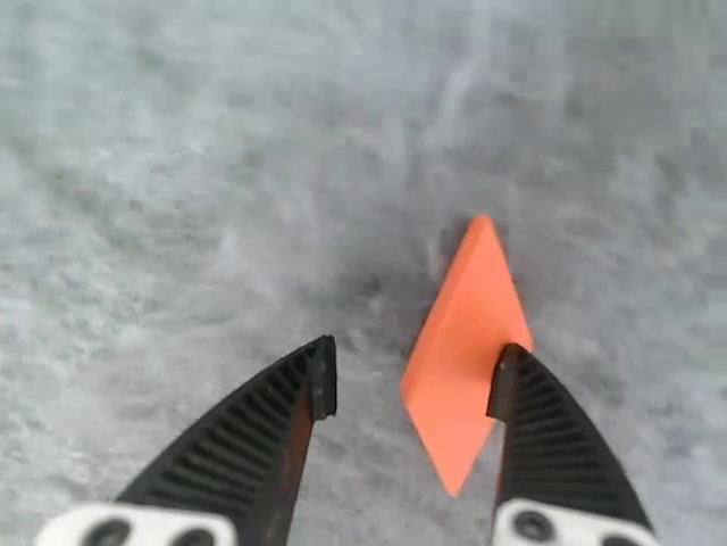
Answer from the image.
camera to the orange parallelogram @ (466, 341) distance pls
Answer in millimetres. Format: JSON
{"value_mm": 119}

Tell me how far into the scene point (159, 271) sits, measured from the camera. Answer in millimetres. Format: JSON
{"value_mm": 120}

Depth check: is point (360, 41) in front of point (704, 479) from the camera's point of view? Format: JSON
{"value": true}

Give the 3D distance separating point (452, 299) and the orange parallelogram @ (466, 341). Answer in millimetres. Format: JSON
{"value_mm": 11}

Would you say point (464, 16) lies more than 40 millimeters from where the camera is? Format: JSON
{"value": true}

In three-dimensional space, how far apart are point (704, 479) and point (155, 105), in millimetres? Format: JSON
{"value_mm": 173}

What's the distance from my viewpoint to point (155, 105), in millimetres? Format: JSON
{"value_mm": 108}

